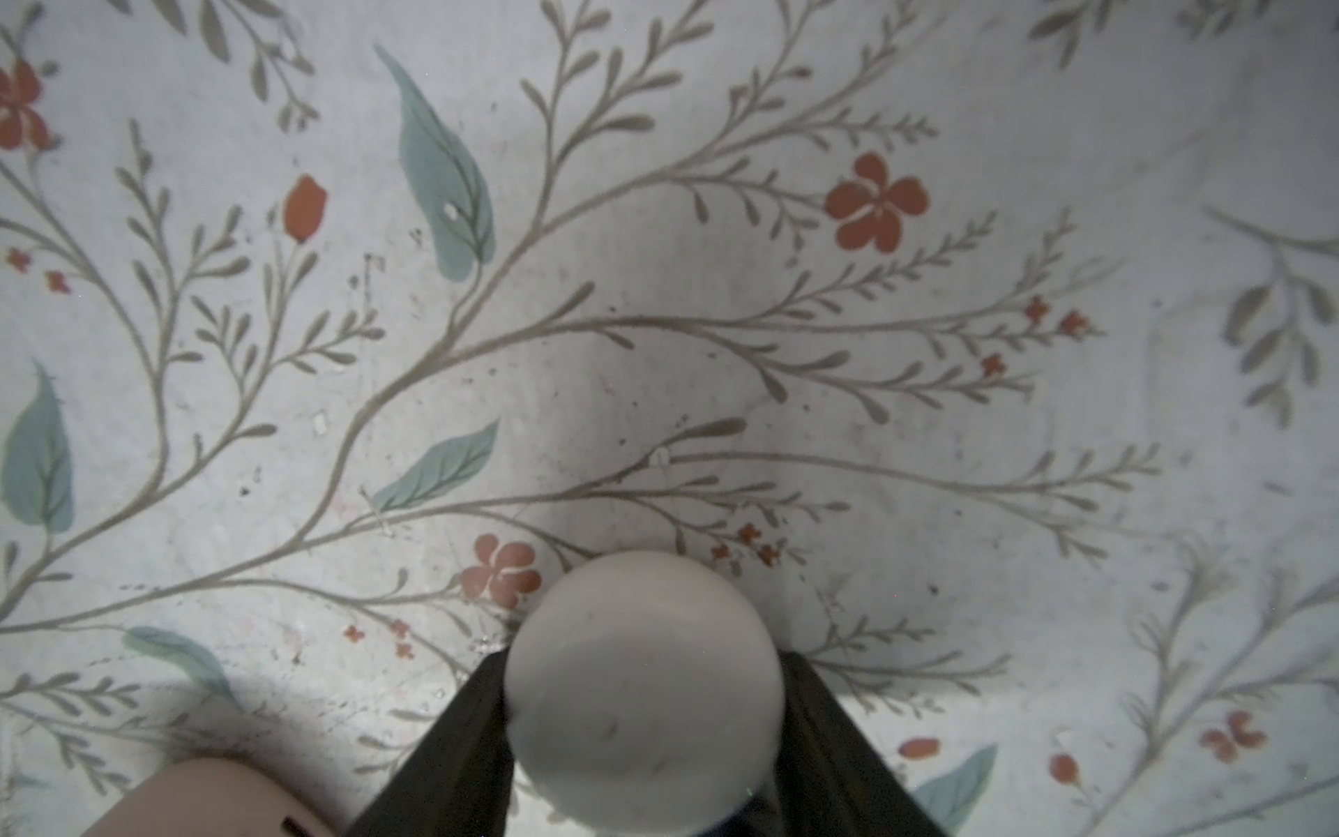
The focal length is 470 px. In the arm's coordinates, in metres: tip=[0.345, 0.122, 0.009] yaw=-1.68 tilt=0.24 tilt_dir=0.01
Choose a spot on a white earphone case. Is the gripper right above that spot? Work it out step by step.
White earphone case: at (646, 688)
Spot straight below the gripper: (652, 677)
Error right in the image ≈ -0.001 m
Error up in the image ≈ 0.014 m, ignoring height (the point only appears below the landing spot because of the viewpoint)
Image right, in the arm's axes = (cos(yaw), sin(yaw)) = (cos(-1.68), sin(-1.68)) = (-0.109, -0.994)
Image up, in the arm's axes = (-sin(yaw), cos(yaw)) = (0.994, -0.109)
Move = error right × image right + error up × image up = -0.001 × (-0.109, -0.994) + 0.014 × (0.994, -0.109) = (0.014, -0.001) m
Target = tip + move = (0.345, 0.122) + (0.014, -0.001) = (0.359, 0.121) m
Length of the move = √(0.014² + (-0.001)²) = 0.014 m
Lined up (within 0.02 m)? 0.014 < 0.02, so yes
